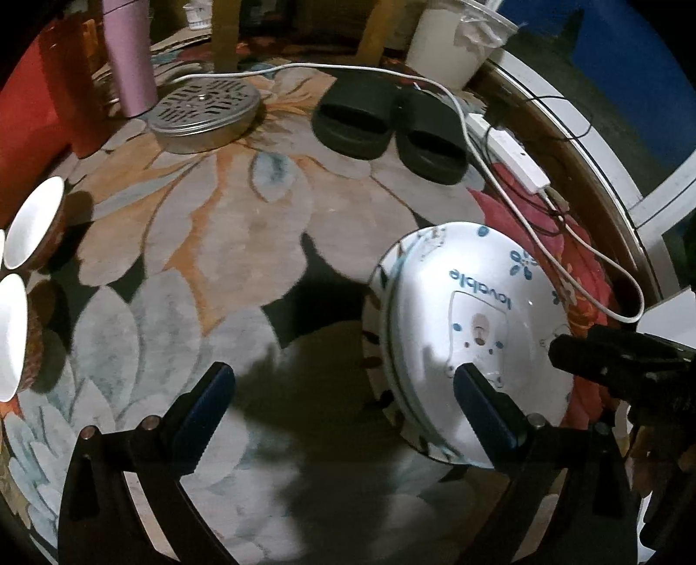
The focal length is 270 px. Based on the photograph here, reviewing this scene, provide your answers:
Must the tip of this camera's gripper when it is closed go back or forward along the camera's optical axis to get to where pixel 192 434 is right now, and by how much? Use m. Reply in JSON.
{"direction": "back", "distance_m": 0.061}

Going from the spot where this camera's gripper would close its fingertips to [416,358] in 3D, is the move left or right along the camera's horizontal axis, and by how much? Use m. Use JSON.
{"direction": "right", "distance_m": 0.044}

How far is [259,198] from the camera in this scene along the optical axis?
223mm

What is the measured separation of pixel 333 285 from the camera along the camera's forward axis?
209 millimetres

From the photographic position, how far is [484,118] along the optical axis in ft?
1.200

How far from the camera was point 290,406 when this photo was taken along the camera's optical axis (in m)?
0.168

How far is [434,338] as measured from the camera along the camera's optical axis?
17.8cm

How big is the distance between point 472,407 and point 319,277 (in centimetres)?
14.9

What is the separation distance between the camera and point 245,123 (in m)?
0.239

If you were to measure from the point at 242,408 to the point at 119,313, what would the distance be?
0.416 feet

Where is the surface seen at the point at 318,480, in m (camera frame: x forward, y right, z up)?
(0.151, -0.020, -0.132)

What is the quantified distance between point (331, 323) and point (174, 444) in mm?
147

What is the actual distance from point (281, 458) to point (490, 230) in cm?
24.0

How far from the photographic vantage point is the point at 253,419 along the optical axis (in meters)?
0.159

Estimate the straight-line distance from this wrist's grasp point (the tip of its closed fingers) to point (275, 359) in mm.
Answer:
70

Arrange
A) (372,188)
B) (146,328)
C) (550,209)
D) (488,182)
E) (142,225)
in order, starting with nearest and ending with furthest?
1. (146,328)
2. (142,225)
3. (372,188)
4. (488,182)
5. (550,209)

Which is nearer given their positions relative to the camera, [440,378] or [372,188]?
[440,378]

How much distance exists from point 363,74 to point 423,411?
37.3cm

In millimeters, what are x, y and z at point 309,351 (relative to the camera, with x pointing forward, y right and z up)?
(186, -27, -43)

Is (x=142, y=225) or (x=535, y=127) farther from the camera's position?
(x=535, y=127)

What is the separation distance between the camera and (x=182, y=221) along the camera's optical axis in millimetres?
198

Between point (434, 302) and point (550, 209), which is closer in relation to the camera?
point (434, 302)

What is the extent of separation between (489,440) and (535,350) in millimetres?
169

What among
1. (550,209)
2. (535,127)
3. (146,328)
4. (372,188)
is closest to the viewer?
(146,328)

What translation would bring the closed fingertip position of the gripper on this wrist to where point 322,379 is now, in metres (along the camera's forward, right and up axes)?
(0.050, -0.017, -0.027)

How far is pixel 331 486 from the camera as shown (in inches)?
5.96

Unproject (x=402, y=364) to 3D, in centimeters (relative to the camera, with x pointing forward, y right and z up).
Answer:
(14.1, 3.0, -4.0)
